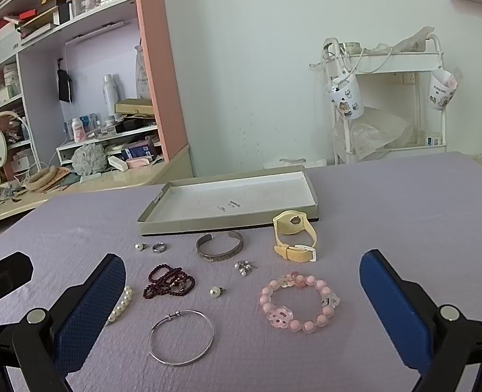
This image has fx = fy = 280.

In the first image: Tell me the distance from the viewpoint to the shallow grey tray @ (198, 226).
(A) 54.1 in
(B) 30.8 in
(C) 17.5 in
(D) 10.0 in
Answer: C
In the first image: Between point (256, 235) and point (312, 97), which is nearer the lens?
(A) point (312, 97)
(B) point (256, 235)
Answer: B
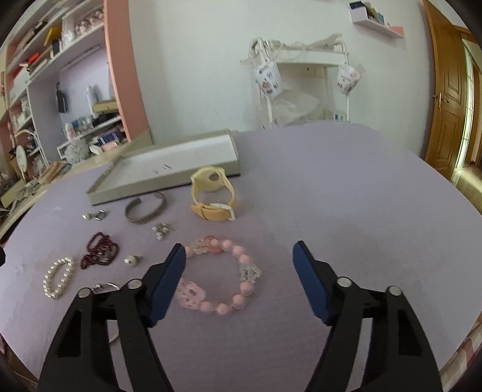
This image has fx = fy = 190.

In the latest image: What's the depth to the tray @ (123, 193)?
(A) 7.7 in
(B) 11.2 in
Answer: B
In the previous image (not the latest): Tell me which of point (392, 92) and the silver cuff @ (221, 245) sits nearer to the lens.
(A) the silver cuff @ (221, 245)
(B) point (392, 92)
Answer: A
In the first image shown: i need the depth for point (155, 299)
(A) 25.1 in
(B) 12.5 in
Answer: B
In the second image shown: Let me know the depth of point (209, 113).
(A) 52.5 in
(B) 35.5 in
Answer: B
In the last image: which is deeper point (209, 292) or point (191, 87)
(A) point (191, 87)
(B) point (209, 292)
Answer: A
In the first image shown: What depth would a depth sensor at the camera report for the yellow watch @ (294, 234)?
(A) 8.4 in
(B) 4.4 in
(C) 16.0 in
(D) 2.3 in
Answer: C
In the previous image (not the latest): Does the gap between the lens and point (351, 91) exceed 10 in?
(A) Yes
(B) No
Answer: A
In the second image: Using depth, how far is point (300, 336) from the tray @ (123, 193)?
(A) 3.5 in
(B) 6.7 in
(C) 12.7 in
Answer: C
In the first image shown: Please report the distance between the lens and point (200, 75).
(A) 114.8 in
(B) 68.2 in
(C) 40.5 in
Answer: C
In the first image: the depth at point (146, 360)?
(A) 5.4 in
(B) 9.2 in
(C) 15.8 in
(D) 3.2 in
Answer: B
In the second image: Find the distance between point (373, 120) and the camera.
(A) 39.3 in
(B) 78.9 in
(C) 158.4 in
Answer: A
